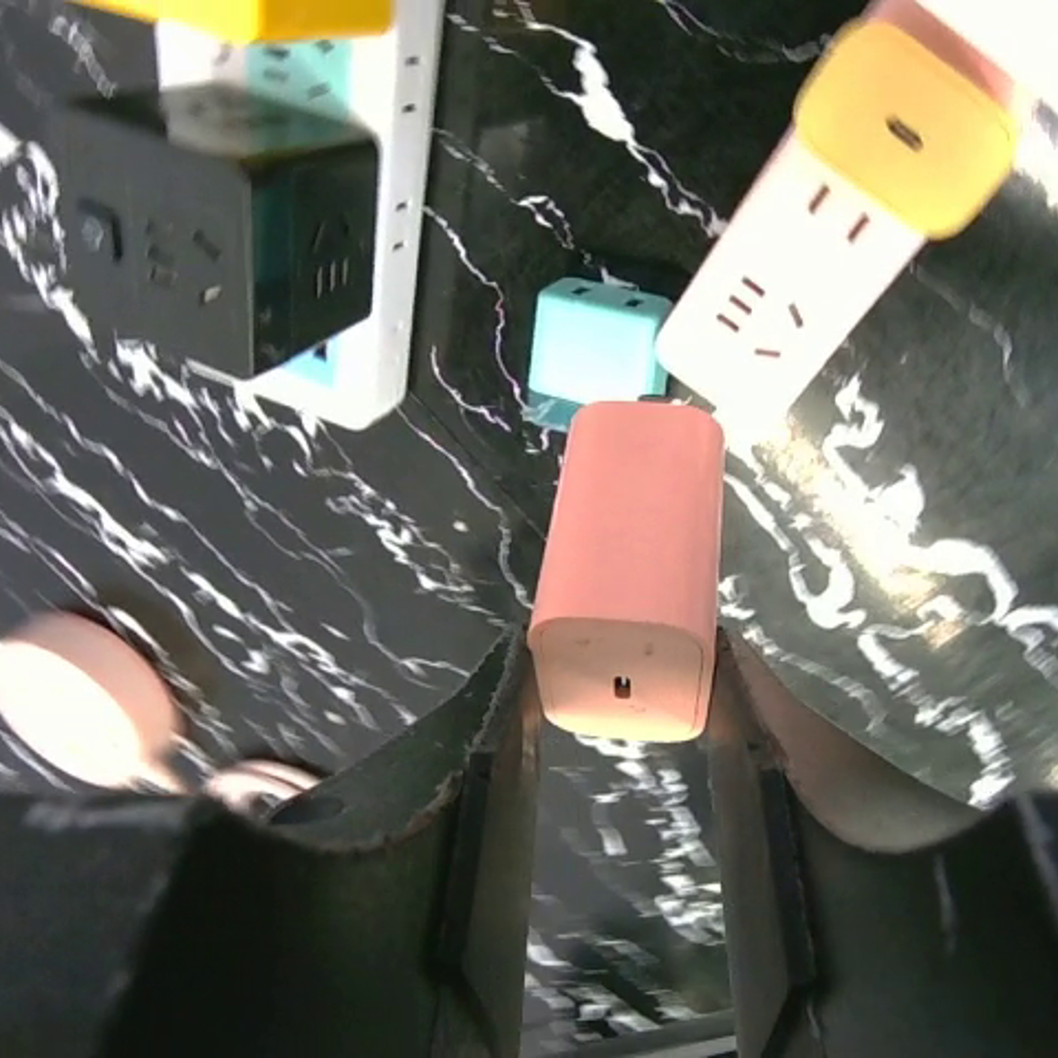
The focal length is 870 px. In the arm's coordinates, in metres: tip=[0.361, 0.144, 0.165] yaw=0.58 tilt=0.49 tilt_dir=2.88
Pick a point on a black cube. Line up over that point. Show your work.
Black cube: pixel (219, 203)
Spot straight below the gripper: (626, 650)
Error right in the picture ≈ -0.128 m
Error up in the picture ≈ 0.061 m
Picture right, in the arm's axes = (cos(yaw), sin(yaw)) = (cos(0.58), sin(0.58)) = (0.836, 0.548)
Picture up, in the arm's axes = (-sin(yaw), cos(yaw)) = (-0.548, 0.836)
Move = error right × picture right + error up × picture up = -0.128 × (0.836, 0.548) + 0.061 × (-0.548, 0.836) = (-0.140, -0.019) m
New position = tip + move = (0.361, 0.144) + (-0.140, -0.019) = (0.221, 0.125) m
Length of the move = √((-0.140)² + (-0.019)²) = 0.141 m
Lined up to begin with (within 0.02 m)? 0.141 ≥ 0.02, so no
